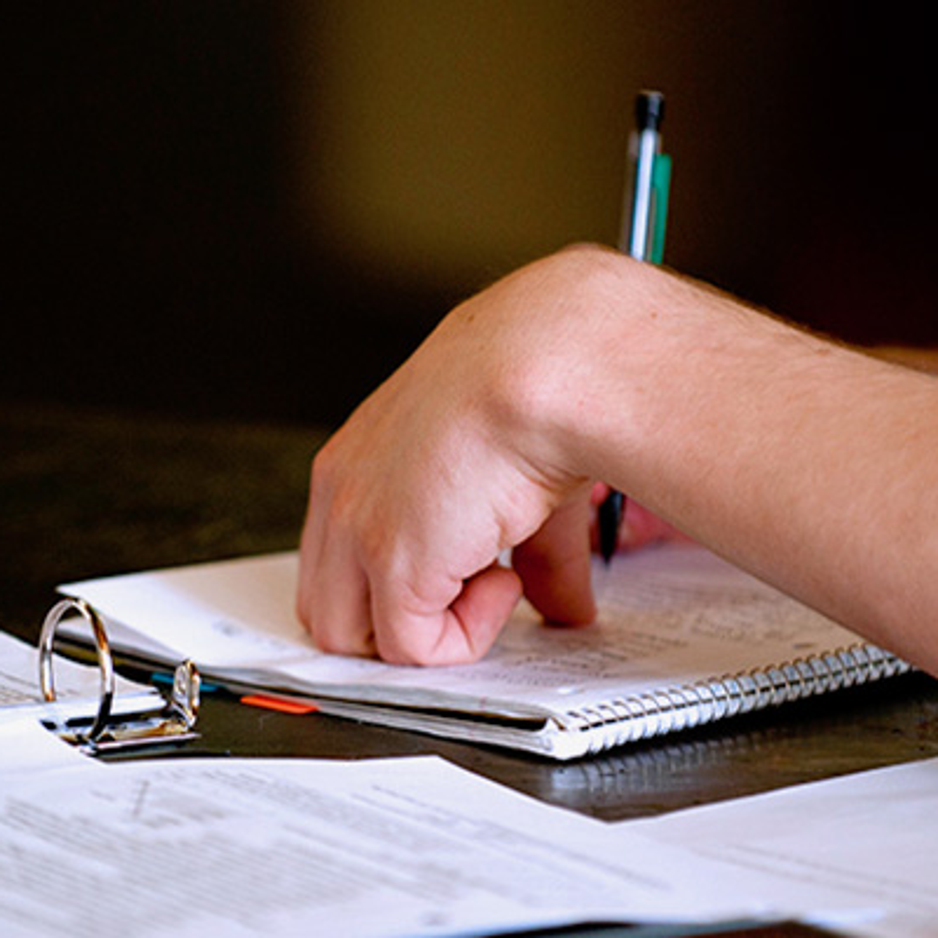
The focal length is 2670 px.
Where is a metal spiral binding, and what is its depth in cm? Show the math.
Location: (730, 695)
Opposite edges: (571, 728), (906, 662)
Size in the image = sqrt((906 - 571)^2 + (728 - 662)^2) = 341 px
Physical size ≈ 8.9 cm
Distance from the camera = focal length * physical size / size in the image = 2670 * 8.9 / 341 = 69.7 cm
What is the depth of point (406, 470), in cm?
72.7
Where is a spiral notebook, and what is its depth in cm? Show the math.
Location: (533, 674)
Opposite edges: (76, 639), (906, 667)
Size in the image = sqrt((906 - 76)^2 + (667 - 639)^2) = 830 px
Physical size ≈ 23.4 cm
Distance from the camera = focal length * physical size / size in the image = 2670 * 23.4 / 830 = 75.3 cm
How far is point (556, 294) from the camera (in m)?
0.709
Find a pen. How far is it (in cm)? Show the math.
Location: (636, 247)
Opposite edges: (608, 561), (655, 92)
Size in the image = sqrt((655 - 608)^2 + (561 - 92)^2) = 471 px
Physical size ≈ 15.4 cm
Distance from the camera = focal length * physical size / size in the image = 2670 * 15.4 / 471 = 87.3 cm
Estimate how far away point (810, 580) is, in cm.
65.0
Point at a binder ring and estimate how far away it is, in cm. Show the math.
Location: (97, 650)
Opposite edges: (64, 599), (97, 742)
Size in the image = sqrt((97 - 64)^2 + (742 - 599)^2) = 147 px
Physical size ≈ 3.7 cm
Distance from the camera = focal length * physical size / size in the image = 2670 * 3.7 / 147 = 67.2 cm
